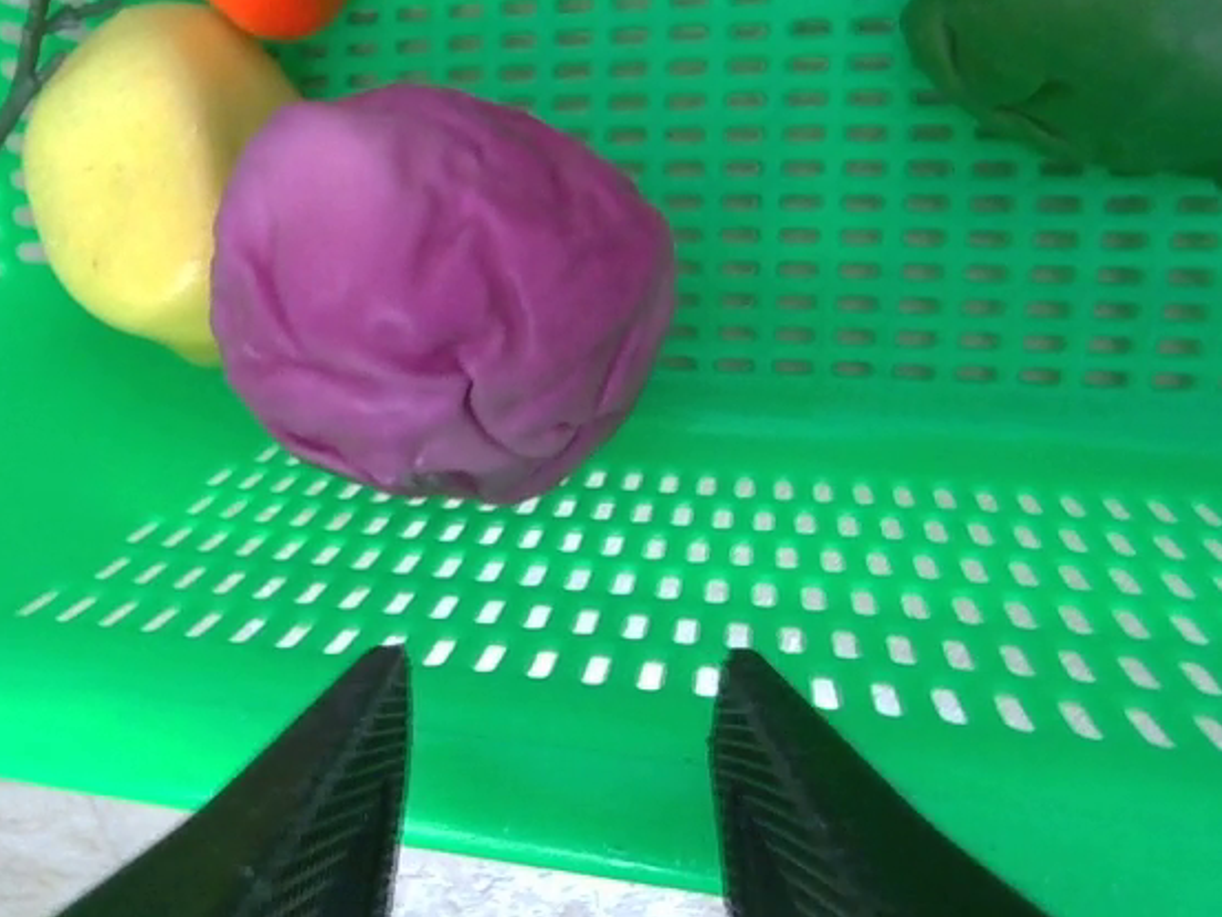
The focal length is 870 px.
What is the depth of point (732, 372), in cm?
18.2
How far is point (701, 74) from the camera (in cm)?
17.4
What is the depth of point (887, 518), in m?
0.157
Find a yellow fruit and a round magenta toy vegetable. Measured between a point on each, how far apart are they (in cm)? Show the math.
Yellow fruit: pixel (144, 120), depth ≈ 15.1 cm
Round magenta toy vegetable: pixel (447, 283), depth ≈ 11.7 cm
Gap across the image ≈ 6.6 cm
Depth gap = 15.1 - 11.7 = 3.4 cm
Distance = √(gap across the image² + depth gap²) = √(6.6² + 3.4²) = 7.4 cm
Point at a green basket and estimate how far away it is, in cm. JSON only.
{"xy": [940, 460], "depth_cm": 16.9}
